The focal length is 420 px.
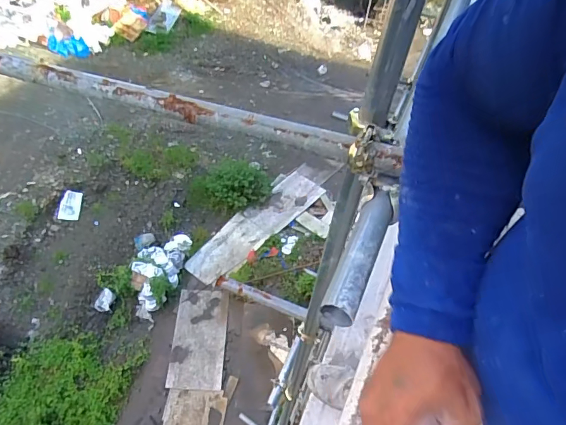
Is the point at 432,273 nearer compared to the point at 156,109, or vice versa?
the point at 432,273

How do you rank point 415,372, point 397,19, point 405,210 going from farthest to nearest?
point 397,19 > point 405,210 > point 415,372

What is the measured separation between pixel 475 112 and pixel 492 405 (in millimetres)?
244

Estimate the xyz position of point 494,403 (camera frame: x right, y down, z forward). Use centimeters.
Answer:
(17.3, 16.0, 36.9)

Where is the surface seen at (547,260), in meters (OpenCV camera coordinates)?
(0.158, 0.030, 0.274)

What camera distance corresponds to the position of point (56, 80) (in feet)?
2.821

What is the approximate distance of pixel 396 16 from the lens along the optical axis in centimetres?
62.4

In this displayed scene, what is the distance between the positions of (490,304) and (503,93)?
0.165 metres

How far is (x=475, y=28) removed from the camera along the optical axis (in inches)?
13.66

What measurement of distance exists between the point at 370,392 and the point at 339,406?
0.966 m

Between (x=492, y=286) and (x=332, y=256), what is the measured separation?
2.305 ft

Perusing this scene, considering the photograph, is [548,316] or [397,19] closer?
[548,316]

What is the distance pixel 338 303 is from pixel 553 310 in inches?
12.47

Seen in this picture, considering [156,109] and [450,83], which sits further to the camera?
[156,109]

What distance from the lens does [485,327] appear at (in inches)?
14.39

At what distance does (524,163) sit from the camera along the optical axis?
1.202 ft

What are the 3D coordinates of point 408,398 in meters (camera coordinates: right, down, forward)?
(0.099, 0.149, 0.345)

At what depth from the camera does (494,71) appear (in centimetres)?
34.1

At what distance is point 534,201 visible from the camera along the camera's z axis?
0.929 feet

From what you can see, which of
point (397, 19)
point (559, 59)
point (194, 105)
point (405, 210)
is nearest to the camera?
point (559, 59)

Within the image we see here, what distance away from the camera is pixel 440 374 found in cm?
35.4

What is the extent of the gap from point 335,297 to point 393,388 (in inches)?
8.89

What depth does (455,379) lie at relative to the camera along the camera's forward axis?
13.90 inches
